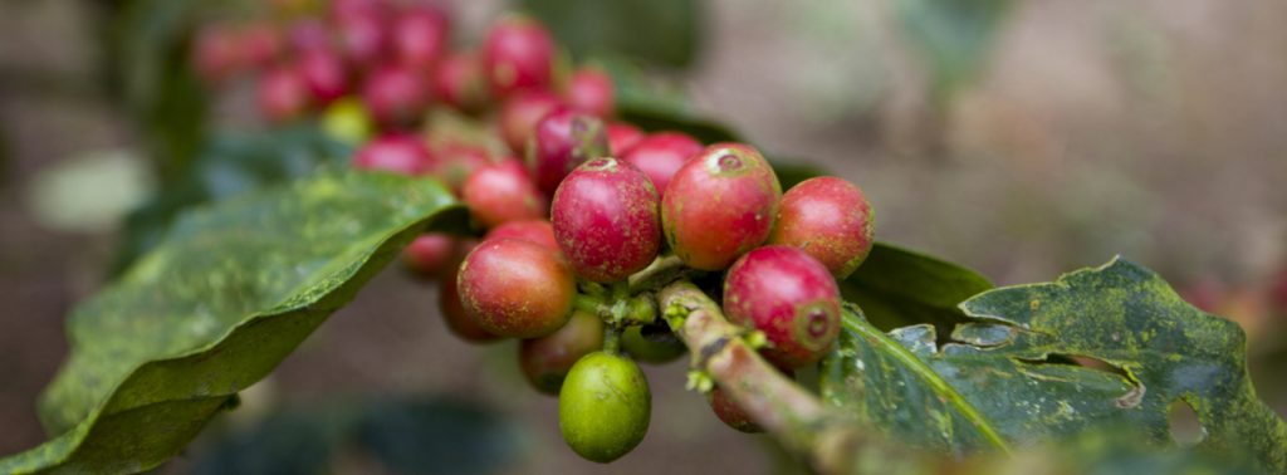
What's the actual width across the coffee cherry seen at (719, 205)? 13 mm wide.
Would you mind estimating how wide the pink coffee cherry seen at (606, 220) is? Looks like 13 mm.
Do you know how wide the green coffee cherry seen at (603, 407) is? About 11 mm, judging by the image.
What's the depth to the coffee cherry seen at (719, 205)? The coffee cherry seen at (719, 205) sits about 176 mm away.
